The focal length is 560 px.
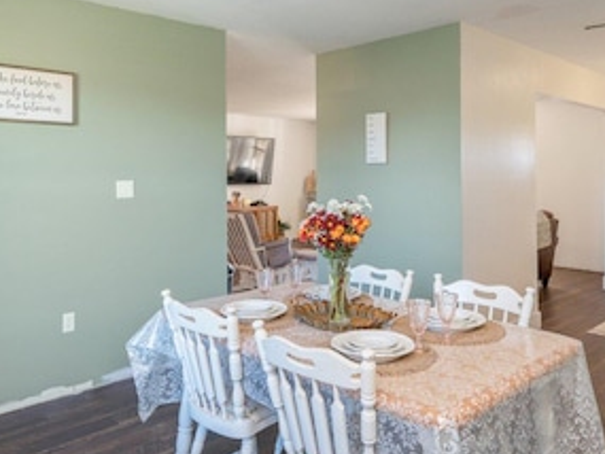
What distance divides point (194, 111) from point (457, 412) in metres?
3.10

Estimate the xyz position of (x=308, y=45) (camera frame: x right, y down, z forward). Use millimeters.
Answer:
(57, -1547, 4637)

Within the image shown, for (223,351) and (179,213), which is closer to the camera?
(223,351)

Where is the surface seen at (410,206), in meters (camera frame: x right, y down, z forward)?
(0.84, -0.17, 4.36)

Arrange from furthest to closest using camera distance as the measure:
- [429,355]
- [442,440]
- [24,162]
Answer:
1. [24,162]
2. [429,355]
3. [442,440]

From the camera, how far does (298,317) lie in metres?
2.30

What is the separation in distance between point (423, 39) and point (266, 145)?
6.05 m

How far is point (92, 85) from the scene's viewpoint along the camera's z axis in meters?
3.51

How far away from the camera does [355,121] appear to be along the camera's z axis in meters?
4.70

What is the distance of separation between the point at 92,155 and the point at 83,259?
657mm

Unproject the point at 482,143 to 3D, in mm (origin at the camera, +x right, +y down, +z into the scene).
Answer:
(1375, -651, 4228)

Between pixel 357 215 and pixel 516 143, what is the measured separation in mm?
2987

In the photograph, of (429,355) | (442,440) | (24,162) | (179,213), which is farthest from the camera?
(179,213)

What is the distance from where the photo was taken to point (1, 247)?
3231mm

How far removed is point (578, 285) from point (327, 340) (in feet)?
17.5

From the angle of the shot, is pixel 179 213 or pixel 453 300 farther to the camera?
pixel 179 213

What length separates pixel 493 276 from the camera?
14.5ft

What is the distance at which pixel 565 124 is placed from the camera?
7311mm

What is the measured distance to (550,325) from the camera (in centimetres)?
485

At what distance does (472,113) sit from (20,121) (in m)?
3.03

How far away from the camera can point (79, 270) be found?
11.7 ft

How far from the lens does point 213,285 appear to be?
13.8 feet

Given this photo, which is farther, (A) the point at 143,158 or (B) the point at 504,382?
(A) the point at 143,158
